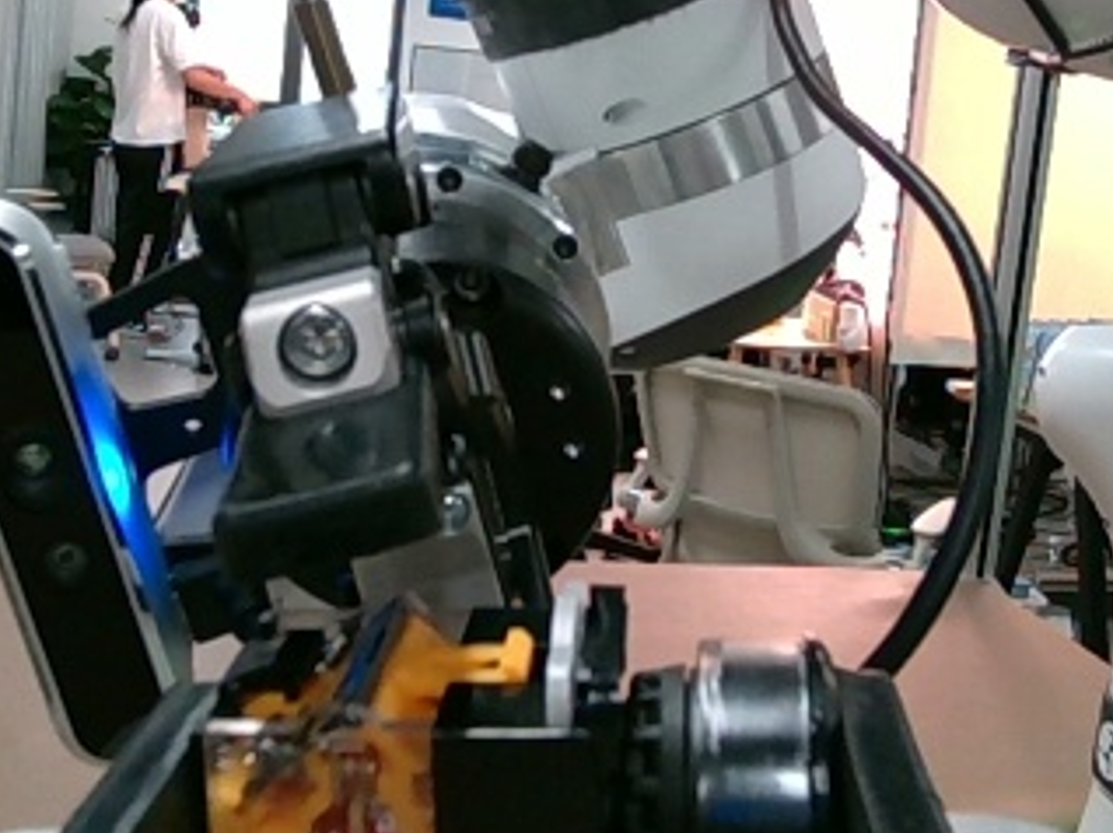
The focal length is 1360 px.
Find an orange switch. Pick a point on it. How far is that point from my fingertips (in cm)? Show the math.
Where the fingertips would meet: pixel (531, 734), depth ≈ 16.4 cm
Orange switch: pixel (337, 831), depth ≈ 13.7 cm
Ahead = object depth - fingertip depth = 13.7 - 16.4 = -2.7 cm
Right of the fingertips ≈ -1.8 cm
Down from the fingertips ≈ 0.0 cm
Distance = sqrt(ahead^2 + right^2 + down^2) = sqrt((-2.7)^2 + (-1.8)^2 + 0.0^2) = 3.2 cm
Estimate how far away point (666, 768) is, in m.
0.138
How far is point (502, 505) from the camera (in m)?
0.256
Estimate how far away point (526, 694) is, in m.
0.141
